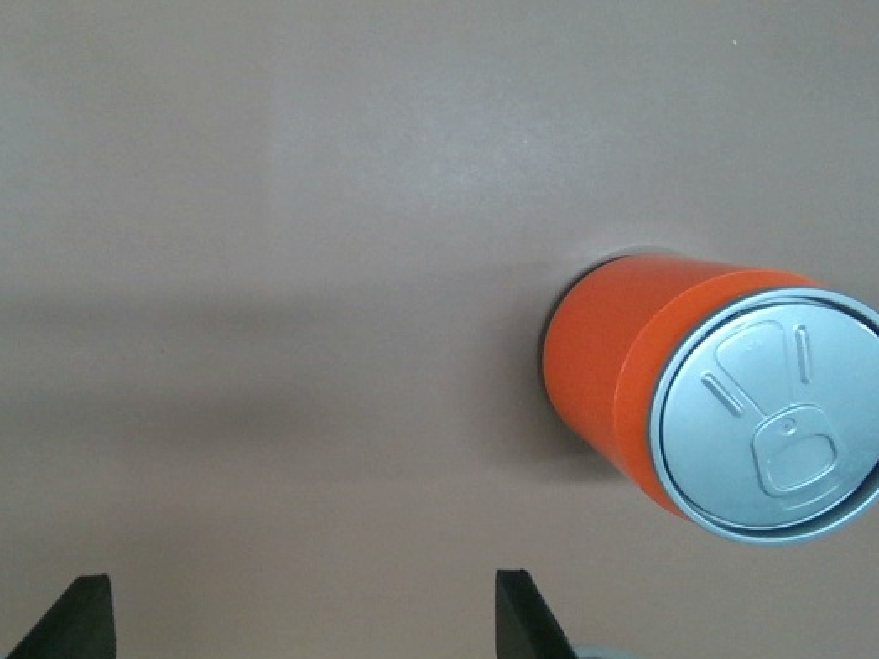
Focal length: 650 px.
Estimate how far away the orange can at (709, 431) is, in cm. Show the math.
Real size ≈ 16.9 cm
Opposite edges: (696, 522), (734, 265)
Size in the image = √((734 - 696)² + (522 - 265)²) = 260 px
Distance from the camera = focal length × real size / size in the image = 650 × 16.9 / 260 = 42.2 cm
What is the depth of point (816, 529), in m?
0.41
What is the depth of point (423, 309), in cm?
59.2
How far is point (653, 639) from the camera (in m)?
0.66
